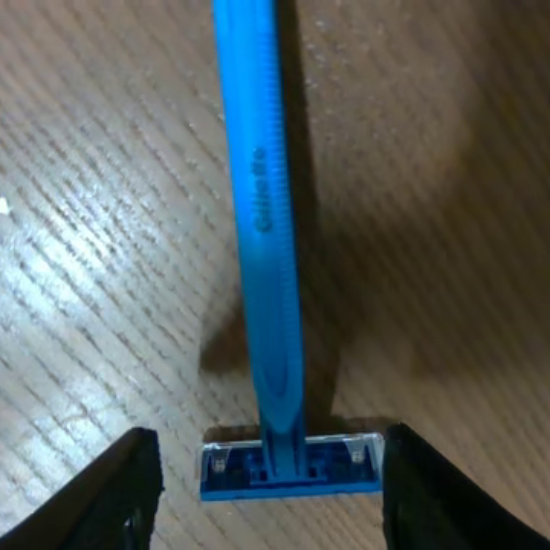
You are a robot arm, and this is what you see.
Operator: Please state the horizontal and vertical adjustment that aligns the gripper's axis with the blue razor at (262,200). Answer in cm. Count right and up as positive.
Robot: (0.2, 4.5)
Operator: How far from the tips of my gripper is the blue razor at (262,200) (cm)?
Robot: 4.8
